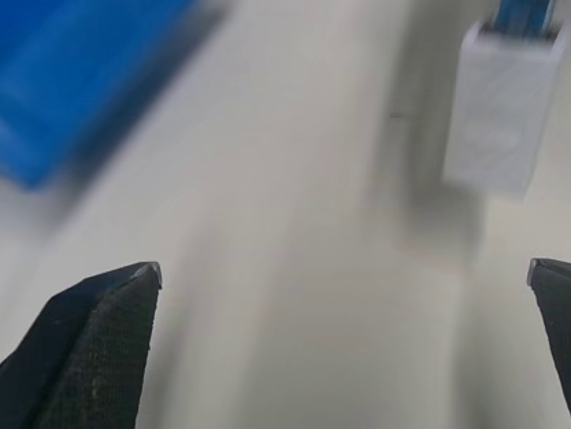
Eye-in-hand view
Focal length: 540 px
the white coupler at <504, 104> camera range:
0.120 meters.
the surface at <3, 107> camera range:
0.149 meters.
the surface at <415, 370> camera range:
0.139 meters.
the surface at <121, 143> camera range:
0.199 meters.
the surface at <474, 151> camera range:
0.130 meters.
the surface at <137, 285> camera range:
0.090 meters.
